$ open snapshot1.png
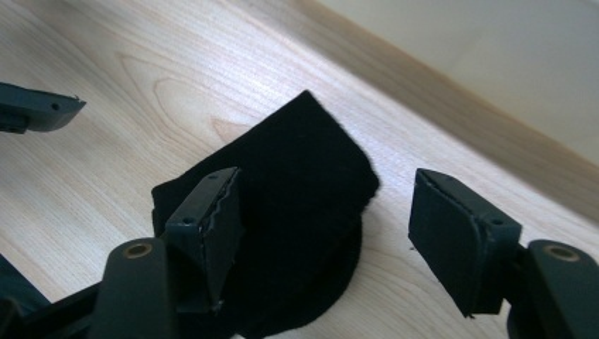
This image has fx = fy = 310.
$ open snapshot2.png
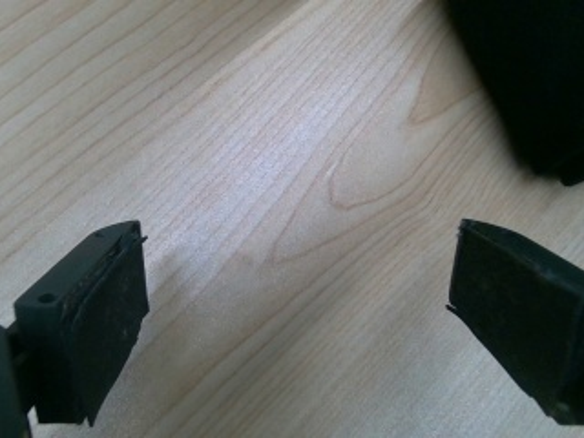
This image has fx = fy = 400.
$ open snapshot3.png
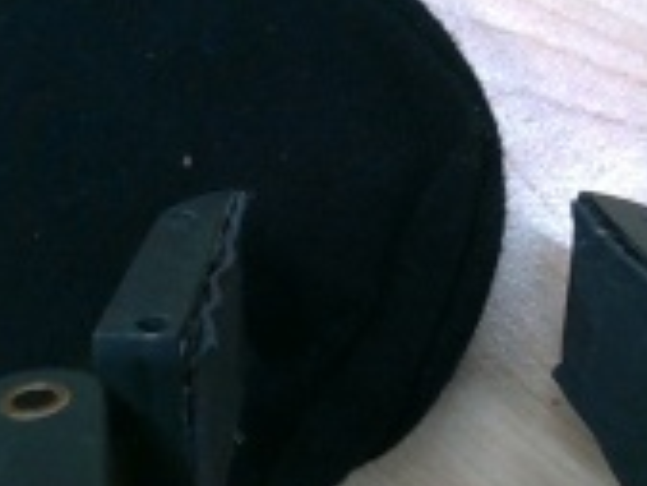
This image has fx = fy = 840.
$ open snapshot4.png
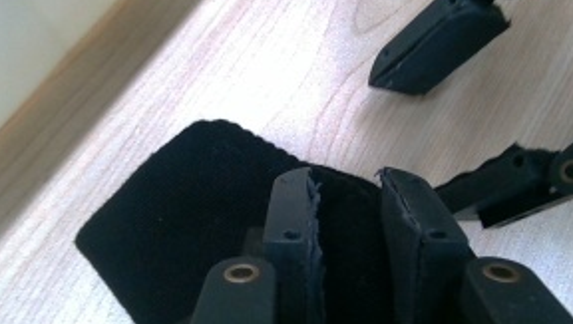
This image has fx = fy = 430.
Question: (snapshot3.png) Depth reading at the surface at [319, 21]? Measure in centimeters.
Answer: 11.1

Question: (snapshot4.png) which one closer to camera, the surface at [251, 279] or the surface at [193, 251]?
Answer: surface at [251, 279]

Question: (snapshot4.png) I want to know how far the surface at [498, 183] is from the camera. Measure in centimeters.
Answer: 10.2

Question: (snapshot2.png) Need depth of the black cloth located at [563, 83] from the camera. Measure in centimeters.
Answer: 13.3

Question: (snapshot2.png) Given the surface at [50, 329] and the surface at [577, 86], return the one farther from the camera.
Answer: surface at [577, 86]

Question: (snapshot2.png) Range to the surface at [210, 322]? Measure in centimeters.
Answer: 11.8

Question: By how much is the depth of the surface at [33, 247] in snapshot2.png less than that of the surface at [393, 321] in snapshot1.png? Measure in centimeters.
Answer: 2.5

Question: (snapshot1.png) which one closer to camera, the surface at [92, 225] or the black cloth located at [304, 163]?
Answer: black cloth located at [304, 163]

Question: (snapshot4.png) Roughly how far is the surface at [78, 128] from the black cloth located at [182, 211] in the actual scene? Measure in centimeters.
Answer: 6.6

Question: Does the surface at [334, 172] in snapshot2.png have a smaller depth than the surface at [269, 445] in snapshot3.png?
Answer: No.

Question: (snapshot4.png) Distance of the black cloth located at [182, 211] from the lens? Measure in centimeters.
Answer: 10.6

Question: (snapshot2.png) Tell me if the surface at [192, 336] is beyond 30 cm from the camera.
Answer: No.

